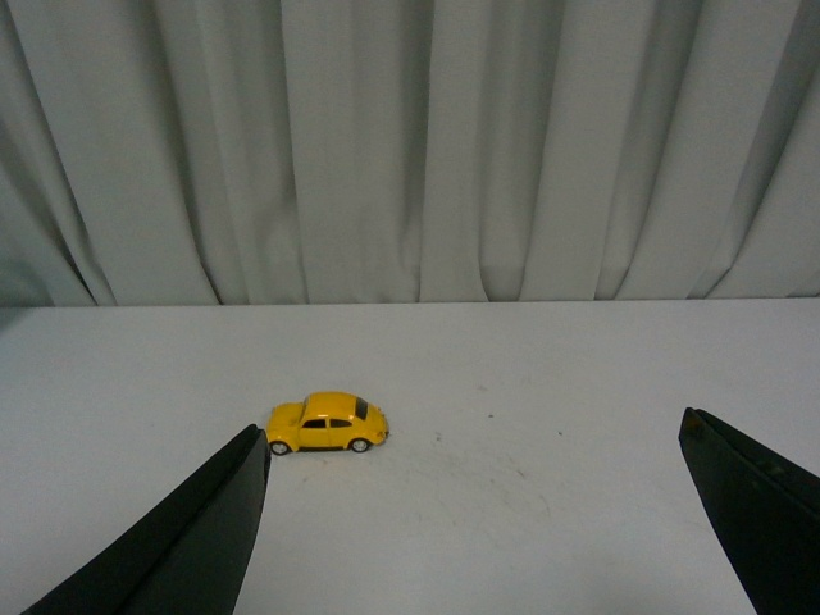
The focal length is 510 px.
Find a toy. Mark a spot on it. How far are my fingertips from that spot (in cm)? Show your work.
Where the fingertips would meet: pixel (450, 428), depth ≈ 10.0 cm
Toy: pixel (331, 419), depth ≈ 39.2 cm
Forward = object depth − fingertip depth = 39.2 − 10.0 = 29.2 cm
Right of the fingertips ≈ -6.9 cm
Down from the fingertips ≈ 5.9 cm
Distance = √(forward² + right² + down²) = √(29.2² + (-6.9)² + 5.9²) = 30.6 cm
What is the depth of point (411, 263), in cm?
58.3
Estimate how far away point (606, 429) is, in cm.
46.5
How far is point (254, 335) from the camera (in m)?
0.62
